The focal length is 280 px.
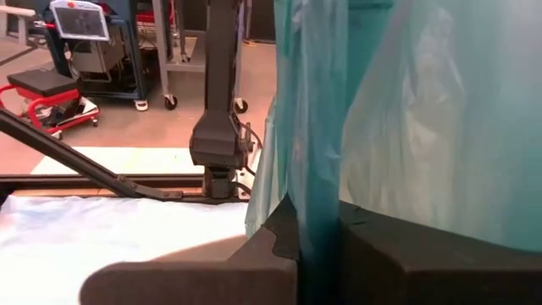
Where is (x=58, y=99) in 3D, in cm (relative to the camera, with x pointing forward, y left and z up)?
(179.9, 142.5, 36.4)

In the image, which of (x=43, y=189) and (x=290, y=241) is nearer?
(x=290, y=241)

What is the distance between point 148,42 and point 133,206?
247.8 centimetres

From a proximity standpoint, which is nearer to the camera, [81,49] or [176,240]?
[176,240]

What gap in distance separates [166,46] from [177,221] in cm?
225.5

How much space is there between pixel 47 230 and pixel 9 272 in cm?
6.0

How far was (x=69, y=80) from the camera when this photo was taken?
186.9 centimetres

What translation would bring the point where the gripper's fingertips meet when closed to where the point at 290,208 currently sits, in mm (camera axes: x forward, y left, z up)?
(-21, 5, 1)

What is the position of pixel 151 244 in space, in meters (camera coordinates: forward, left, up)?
(0.358, 0.160, -0.118)

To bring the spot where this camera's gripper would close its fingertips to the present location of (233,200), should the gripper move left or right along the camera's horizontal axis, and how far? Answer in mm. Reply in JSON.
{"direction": "left", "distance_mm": 69}

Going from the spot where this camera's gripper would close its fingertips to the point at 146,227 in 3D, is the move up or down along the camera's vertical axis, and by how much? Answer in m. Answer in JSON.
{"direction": "down", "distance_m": 0.081}

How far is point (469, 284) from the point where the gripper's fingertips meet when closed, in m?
0.077

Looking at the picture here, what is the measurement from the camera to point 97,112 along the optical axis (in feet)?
6.386

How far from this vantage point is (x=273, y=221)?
0.256ft

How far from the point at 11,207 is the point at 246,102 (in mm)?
1951

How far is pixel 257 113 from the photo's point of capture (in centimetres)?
217.0

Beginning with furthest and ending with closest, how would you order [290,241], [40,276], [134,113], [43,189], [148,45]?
1. [148,45]
2. [134,113]
3. [43,189]
4. [40,276]
5. [290,241]

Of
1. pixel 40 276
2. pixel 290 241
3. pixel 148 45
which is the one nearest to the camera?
pixel 290 241

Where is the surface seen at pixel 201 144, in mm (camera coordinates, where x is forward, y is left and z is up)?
(385, 99, 14)

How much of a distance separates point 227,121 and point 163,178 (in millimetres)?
154

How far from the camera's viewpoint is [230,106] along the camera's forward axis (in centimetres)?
38.2

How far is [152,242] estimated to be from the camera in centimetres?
35.9

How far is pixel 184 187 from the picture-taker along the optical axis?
44.6 cm

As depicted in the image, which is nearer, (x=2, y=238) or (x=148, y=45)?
(x=2, y=238)

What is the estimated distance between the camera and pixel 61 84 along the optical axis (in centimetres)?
180.0

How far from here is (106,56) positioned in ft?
6.836

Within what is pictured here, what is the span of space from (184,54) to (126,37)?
1.497ft
